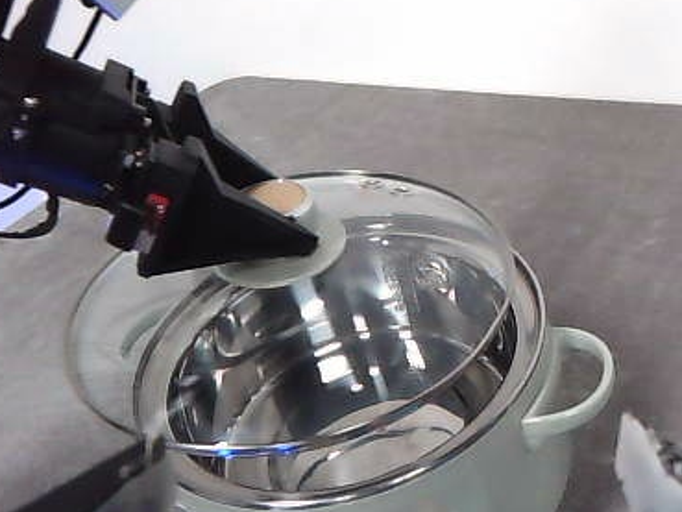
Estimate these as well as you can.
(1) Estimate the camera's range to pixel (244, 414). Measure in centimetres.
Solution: 51.9 cm.
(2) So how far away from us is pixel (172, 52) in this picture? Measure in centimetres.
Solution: 120.1 cm.
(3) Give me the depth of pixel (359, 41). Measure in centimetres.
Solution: 101.5 cm.
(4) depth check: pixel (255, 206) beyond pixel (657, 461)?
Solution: Yes.
